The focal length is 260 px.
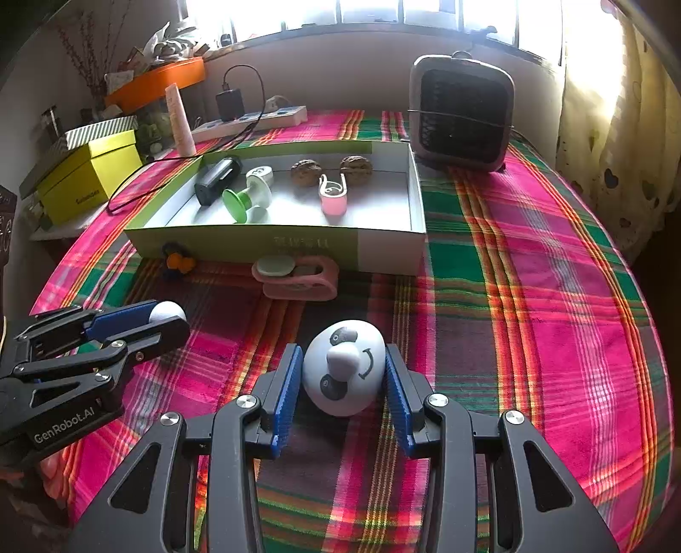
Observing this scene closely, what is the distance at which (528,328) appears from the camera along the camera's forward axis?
128 mm

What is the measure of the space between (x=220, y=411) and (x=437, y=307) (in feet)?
0.404

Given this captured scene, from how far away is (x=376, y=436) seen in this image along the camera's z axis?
10.3cm

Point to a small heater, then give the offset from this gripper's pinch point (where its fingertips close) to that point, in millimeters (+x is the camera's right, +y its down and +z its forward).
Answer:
(461, 112), offset (126, -215, 75)

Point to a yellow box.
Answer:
[85,175]

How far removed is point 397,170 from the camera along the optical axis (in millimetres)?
242

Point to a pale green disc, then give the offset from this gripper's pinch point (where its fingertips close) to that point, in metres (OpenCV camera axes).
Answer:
[275,266], offset (-0.036, -0.047, 0.014)

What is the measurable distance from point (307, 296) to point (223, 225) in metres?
0.070

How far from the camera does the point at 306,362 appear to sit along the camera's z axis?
11.4 cm

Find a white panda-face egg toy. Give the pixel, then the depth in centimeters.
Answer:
(342, 367), 10.3 centimeters

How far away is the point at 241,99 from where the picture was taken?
409mm

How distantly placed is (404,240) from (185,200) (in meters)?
0.241

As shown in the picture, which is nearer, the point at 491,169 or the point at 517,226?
the point at 517,226

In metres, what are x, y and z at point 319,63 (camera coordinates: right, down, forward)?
(-0.043, -0.508, 0.437)

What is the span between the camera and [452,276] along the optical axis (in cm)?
15.8

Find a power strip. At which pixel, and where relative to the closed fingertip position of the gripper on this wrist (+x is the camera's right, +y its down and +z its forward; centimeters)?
(251, 121), offset (-16.3, -34.1, 26.9)

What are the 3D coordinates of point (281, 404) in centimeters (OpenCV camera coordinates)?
(-1.9, 3.9, 7.9)

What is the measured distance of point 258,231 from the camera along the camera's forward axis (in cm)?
14.9

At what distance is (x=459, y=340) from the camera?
13.0cm

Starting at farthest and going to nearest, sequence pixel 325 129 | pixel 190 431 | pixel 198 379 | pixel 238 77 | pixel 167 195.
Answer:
pixel 238 77 > pixel 325 129 > pixel 167 195 > pixel 198 379 > pixel 190 431

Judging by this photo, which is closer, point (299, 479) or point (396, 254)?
point (299, 479)

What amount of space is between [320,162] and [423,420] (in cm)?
24.9
